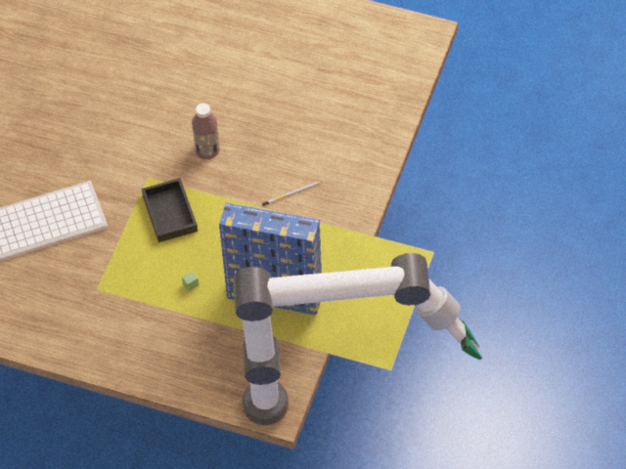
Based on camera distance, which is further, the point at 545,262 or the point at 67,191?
the point at 545,262

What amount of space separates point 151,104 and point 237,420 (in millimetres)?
854

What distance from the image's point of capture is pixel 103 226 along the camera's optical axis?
192.16 inches

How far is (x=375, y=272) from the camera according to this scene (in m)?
4.342

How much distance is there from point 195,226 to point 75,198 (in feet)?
0.921

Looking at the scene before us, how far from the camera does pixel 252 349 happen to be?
4394 mm

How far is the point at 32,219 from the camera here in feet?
16.047

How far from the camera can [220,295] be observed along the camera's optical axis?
15.709ft

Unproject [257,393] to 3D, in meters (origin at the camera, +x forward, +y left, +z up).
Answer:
(4.539, 0.113, -0.324)

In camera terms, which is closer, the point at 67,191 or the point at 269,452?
the point at 67,191

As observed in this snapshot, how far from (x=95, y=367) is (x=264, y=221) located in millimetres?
498

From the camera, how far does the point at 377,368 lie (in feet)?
17.808

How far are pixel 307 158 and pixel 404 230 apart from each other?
729 millimetres

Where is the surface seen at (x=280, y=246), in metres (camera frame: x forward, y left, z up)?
(4.561, 0.067, -0.025)

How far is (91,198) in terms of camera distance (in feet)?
16.134

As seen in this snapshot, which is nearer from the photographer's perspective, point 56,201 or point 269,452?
point 56,201

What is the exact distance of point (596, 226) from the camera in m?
5.644

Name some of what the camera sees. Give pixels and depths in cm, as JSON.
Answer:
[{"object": "bottle", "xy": [205, 133], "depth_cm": 490.9}]
